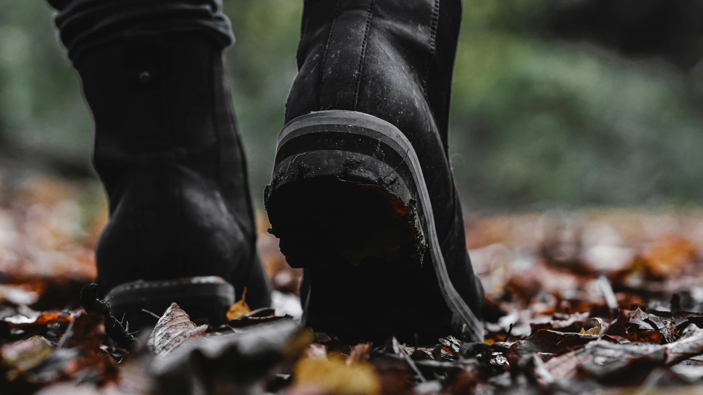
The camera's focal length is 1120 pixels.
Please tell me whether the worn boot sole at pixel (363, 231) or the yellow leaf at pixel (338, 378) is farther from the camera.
The worn boot sole
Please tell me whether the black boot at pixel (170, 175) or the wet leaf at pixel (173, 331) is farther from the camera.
The black boot
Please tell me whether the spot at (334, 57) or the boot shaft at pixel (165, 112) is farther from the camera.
The boot shaft at pixel (165, 112)
